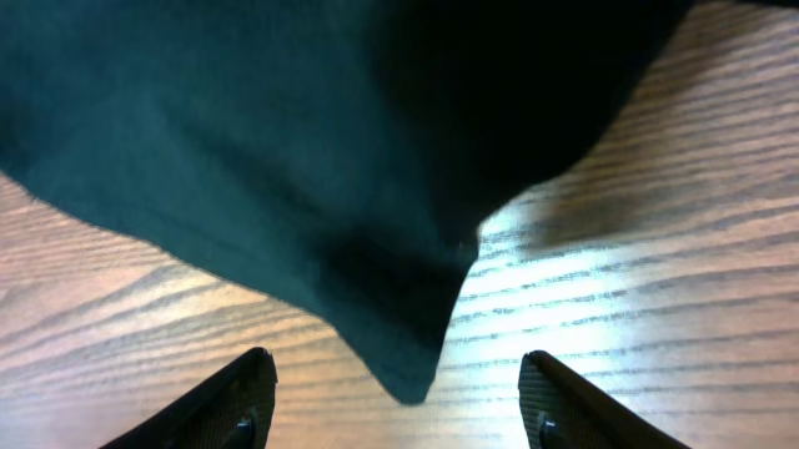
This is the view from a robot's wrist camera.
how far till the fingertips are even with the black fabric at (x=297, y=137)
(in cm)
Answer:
Close to 4.6 cm.
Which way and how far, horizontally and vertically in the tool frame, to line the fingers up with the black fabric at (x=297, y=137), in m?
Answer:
The gripper should go 0.029 m left and 0.045 m up.
